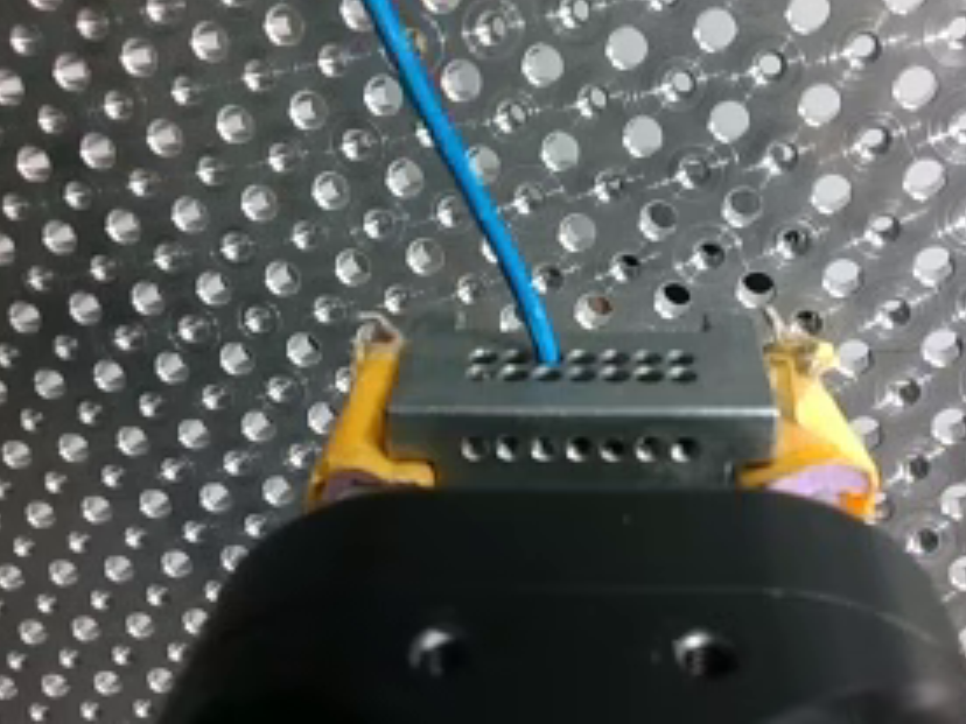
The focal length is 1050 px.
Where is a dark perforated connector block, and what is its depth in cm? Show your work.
Position in the image: (649, 414)
Endpoints: (389, 415), (770, 402)
Size in pixels = √((770 − 389)² + (415 − 402)²) = 381 px
True size ≈ 4.1 cm
Depth = focal length × true size / size in pixels = 1050 × 4.1 / 381 = 11.3 cm
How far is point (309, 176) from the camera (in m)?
0.26
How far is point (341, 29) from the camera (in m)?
0.25
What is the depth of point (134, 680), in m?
0.33
